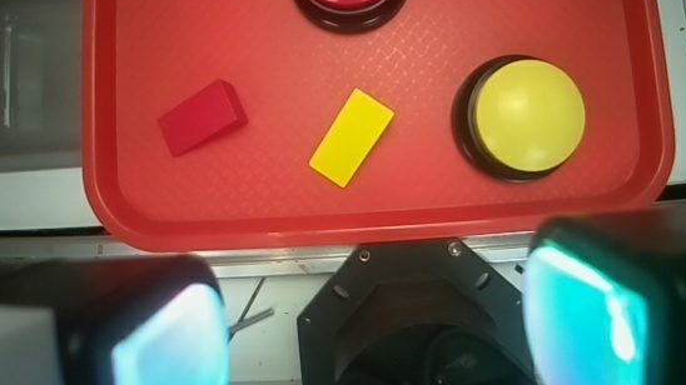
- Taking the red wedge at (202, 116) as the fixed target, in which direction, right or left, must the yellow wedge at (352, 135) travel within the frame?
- left
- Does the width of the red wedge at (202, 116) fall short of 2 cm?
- no
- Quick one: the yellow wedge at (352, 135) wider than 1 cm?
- yes
